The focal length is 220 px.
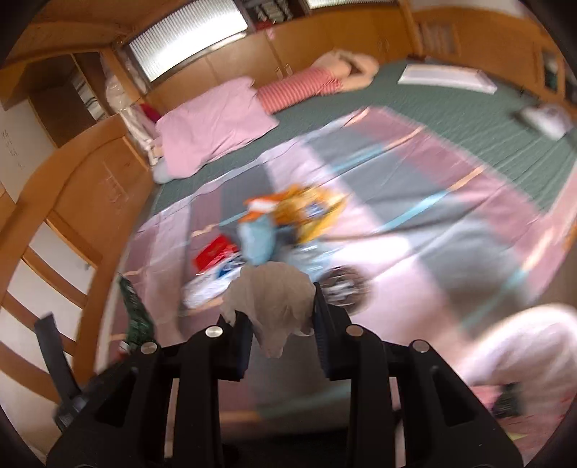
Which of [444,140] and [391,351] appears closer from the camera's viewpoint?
[391,351]

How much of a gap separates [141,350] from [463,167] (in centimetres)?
53.3

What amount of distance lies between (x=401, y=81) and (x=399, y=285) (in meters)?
1.005

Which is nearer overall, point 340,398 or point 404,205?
point 340,398

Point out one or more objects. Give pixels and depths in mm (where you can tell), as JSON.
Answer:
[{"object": "pink basket", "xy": [519, 345]}, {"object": "blue face mask", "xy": [258, 239], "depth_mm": 364}, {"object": "crumpled white tissue", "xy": [272, 298], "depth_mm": 107}, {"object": "red box", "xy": [214, 253], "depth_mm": 418}, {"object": "gold snack bag", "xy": [307, 212], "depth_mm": 350}]

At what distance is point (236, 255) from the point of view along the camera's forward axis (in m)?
0.397

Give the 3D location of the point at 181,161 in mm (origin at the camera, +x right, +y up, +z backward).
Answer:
(-419, 290, -791)

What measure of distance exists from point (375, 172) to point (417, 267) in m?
0.232

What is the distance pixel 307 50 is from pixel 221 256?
52.62 inches

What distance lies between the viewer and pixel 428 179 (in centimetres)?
35.5

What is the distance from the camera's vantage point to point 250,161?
671 millimetres

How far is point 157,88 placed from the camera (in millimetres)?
973

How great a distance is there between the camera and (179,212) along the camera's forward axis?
0.645 meters

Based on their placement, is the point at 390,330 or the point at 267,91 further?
the point at 267,91

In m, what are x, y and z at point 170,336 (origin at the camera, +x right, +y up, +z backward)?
(-0.221, -0.195, -0.349)

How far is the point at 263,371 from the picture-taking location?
26.0 centimetres

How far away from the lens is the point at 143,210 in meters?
0.782

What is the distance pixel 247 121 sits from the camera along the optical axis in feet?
2.597
